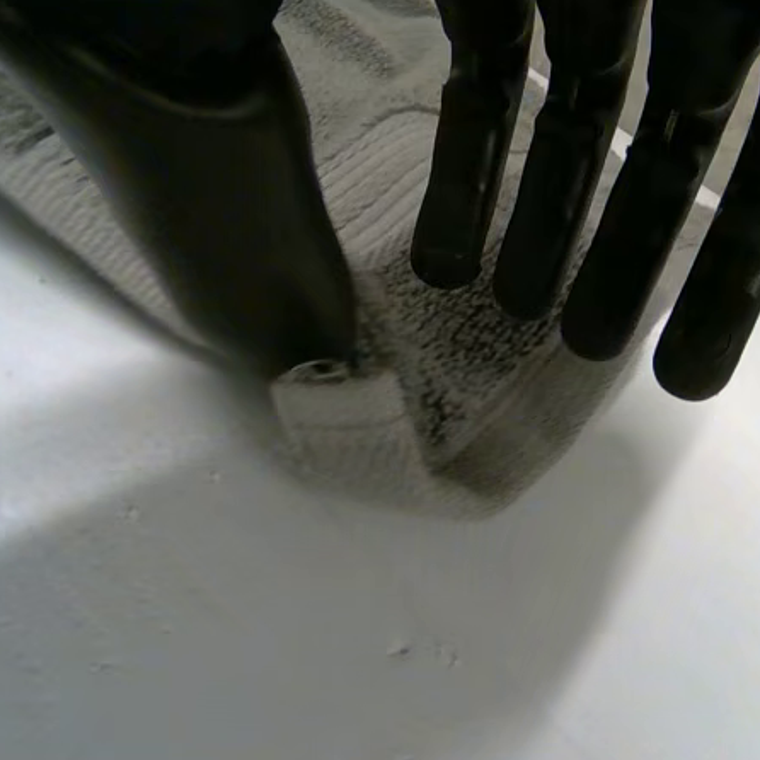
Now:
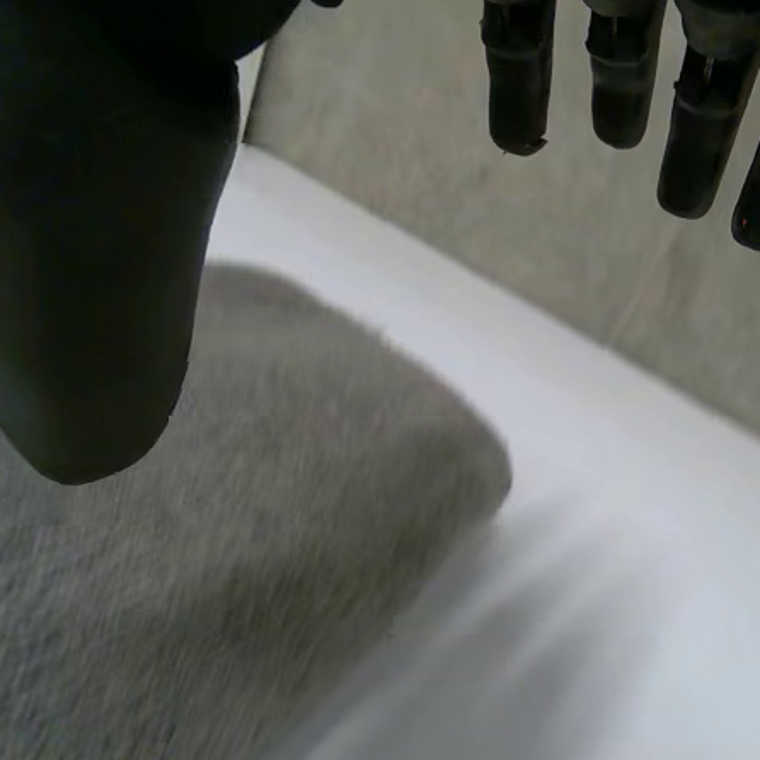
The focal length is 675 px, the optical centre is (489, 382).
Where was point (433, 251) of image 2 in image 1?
out of view
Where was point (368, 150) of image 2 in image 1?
out of view
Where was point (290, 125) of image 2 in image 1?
out of view
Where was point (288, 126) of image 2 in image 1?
out of view
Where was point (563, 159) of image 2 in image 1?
out of view
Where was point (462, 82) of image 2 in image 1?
out of view
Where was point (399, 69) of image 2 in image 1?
out of view
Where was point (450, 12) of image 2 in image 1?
out of view
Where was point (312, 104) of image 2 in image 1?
out of view
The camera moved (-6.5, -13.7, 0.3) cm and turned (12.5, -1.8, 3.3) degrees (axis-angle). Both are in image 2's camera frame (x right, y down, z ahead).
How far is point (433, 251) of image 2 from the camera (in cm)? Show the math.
Match in image 1: out of view, so can't triangulate
Depth ≈ 75.4 cm
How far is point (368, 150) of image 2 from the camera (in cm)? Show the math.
Match in image 1: out of view, so can't triangulate
Depth ≈ 79.0 cm
